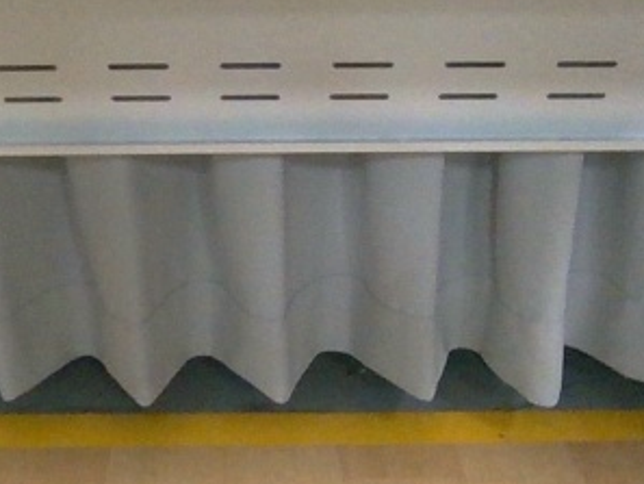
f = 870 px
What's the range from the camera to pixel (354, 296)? ~94.2 centimeters
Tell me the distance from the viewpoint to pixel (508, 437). ~85.9 centimeters
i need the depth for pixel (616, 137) ~77.2 centimeters
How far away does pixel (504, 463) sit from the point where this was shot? ~83.9 centimeters
